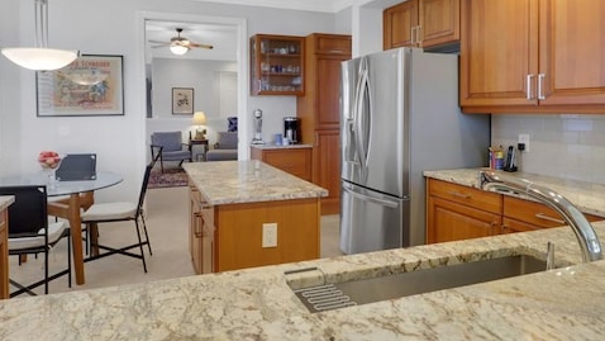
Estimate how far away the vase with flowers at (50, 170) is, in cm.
312.1
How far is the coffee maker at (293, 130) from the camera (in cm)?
481.2
